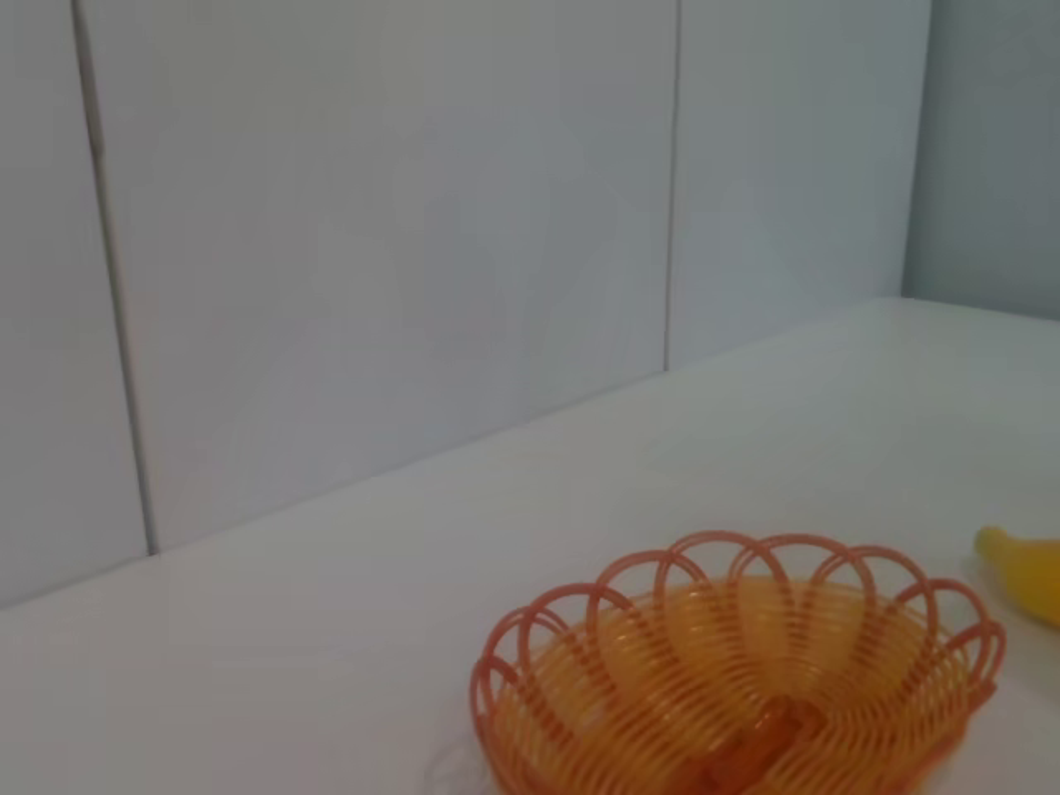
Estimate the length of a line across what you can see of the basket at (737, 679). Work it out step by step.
Actual span: about 14.8 cm
Opposite edges: (477, 662), (1001, 662)
Apparent span = 1001 - 477 = 524 px
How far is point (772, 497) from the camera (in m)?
0.52
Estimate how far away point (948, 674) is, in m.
0.32
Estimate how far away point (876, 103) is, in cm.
83.6
